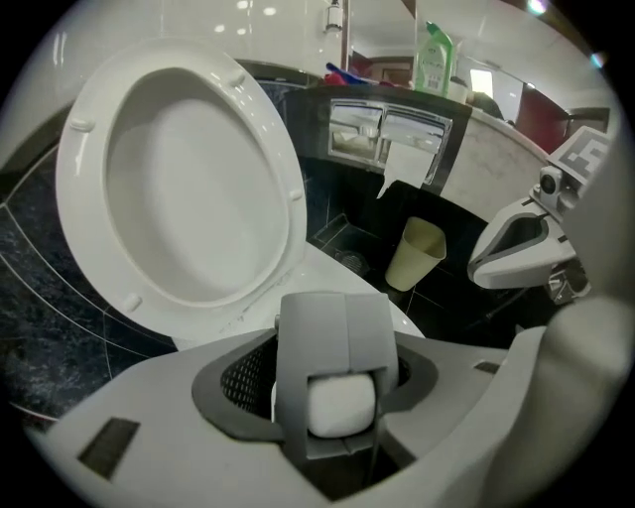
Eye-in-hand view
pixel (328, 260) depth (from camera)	39 cm
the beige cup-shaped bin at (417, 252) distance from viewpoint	52 cm
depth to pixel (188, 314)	17 cm
